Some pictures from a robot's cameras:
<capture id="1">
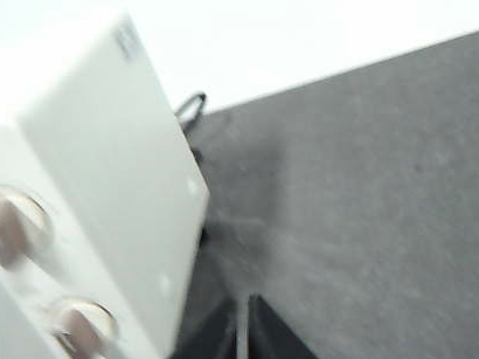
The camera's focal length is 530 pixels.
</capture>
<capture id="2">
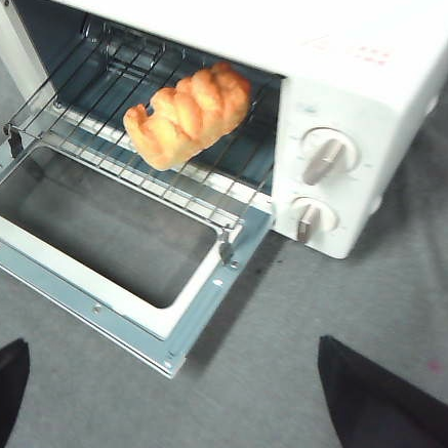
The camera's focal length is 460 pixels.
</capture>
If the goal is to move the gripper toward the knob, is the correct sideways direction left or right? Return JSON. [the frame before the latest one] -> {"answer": "left"}
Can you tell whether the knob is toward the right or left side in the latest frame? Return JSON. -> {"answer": "right"}
